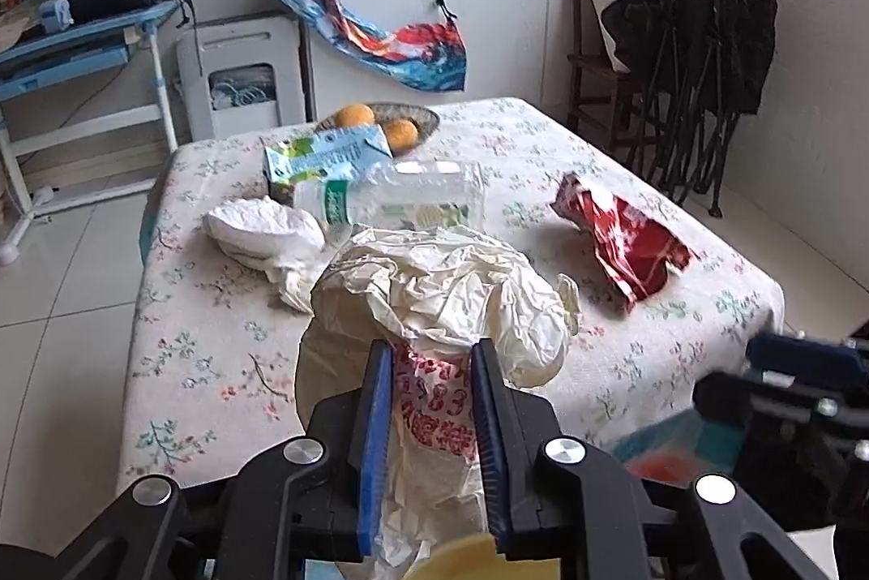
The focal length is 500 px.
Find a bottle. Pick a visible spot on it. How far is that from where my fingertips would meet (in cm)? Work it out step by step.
Where the fingertips would meet: at (426, 360), depth ≈ 13.1 cm
Bottle: at (410, 195), depth ≈ 40.3 cm
Ahead = object depth - fingertip depth = 40.3 - 13.1 = 27.2 cm
Right of the fingertips ≈ -1.4 cm
Down from the fingertips ≈ -6.3 cm
Straight-line distance = sqrt(ahead^2 + right^2 + down^2) = sqrt(27.2^2 + (-1.4)^2 + (-6.3)^2) = 28.0 cm
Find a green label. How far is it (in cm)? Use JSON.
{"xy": [333, 191], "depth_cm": 41.8}
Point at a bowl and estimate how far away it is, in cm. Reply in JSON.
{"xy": [464, 575], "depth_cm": 39.3}
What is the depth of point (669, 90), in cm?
131.4
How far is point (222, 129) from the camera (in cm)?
139.7
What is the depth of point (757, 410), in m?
0.121
